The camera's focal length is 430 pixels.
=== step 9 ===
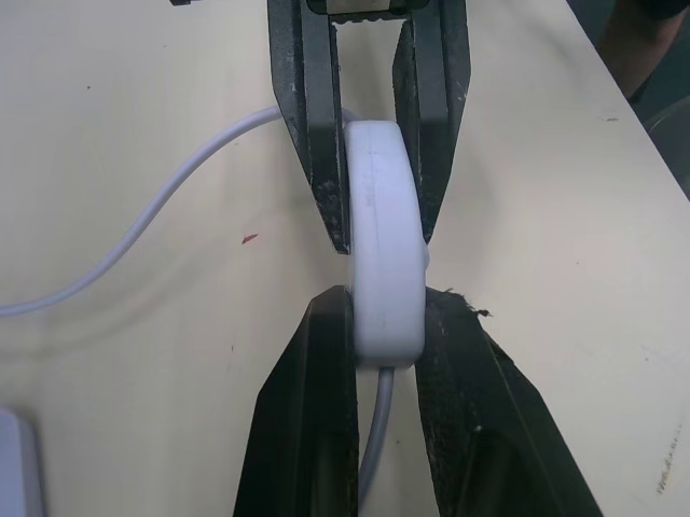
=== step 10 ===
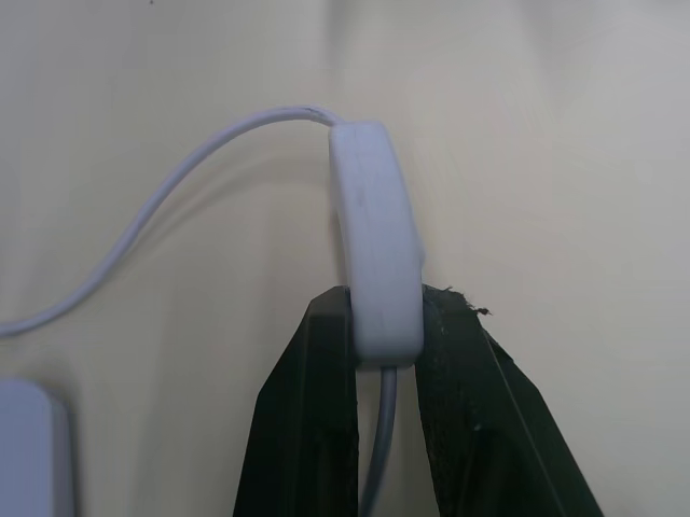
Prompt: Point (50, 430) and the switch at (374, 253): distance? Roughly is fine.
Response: 4 in

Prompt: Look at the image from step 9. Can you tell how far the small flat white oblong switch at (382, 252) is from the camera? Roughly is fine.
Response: 3 in

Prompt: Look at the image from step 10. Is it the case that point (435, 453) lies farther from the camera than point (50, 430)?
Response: No

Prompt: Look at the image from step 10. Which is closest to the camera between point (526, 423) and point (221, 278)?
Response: Point (526, 423)

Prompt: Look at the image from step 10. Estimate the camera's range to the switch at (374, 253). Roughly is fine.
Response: 3 in

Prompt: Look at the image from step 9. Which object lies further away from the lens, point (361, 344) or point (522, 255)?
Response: Point (522, 255)

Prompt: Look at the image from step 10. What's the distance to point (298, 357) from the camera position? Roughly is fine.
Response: 3 in

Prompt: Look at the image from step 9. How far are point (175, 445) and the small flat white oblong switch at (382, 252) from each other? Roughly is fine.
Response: 4 in

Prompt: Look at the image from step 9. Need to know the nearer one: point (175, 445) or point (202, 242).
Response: Point (175, 445)

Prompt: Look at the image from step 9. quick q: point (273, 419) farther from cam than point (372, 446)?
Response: No

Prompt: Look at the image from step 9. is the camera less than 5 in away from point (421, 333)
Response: Yes

